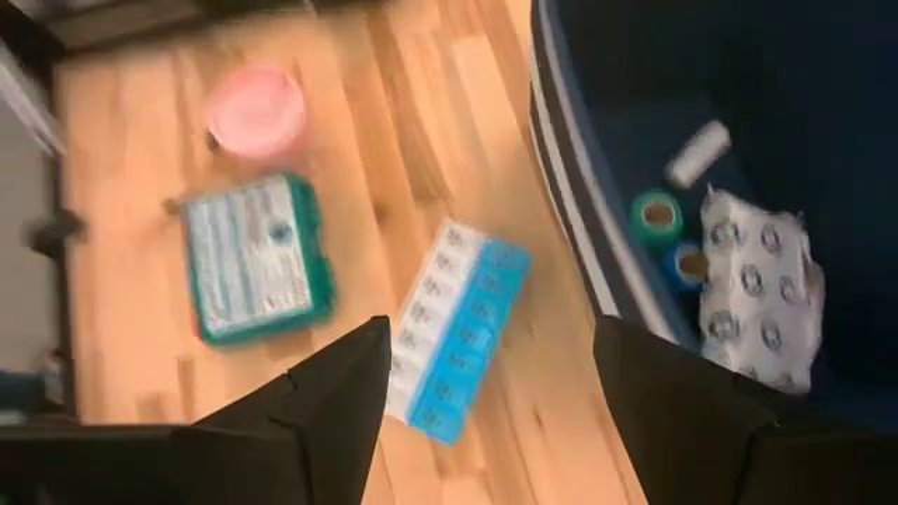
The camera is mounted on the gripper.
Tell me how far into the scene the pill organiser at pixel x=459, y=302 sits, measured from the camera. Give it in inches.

The pill organiser at pixel x=459, y=302 sits about 16.6 in away.

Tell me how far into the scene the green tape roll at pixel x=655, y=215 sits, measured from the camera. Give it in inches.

The green tape roll at pixel x=655, y=215 sits about 16.6 in away.

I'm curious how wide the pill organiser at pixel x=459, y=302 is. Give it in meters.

Just about 0.092 m.

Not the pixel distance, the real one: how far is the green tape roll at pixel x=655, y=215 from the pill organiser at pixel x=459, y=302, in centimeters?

About 19.8 cm.

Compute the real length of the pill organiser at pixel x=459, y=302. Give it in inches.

7.1 in or so.

